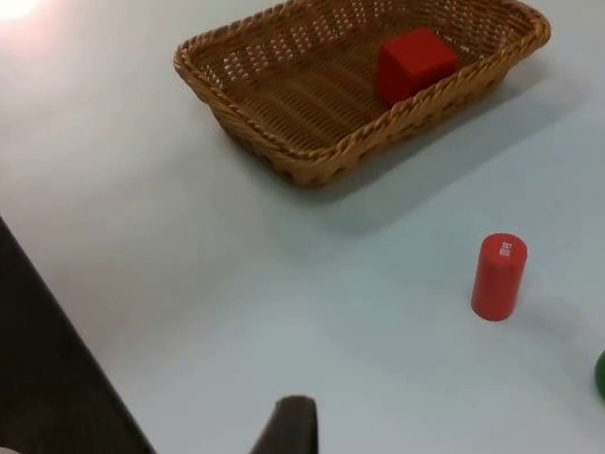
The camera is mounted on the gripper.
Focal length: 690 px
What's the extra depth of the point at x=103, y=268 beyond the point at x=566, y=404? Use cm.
9.4
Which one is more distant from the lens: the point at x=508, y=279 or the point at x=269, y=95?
point at x=269, y=95
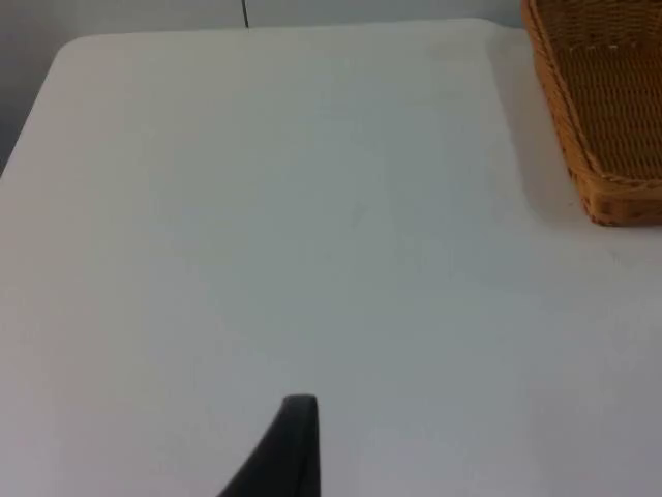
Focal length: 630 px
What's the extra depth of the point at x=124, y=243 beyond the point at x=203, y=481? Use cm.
13.4
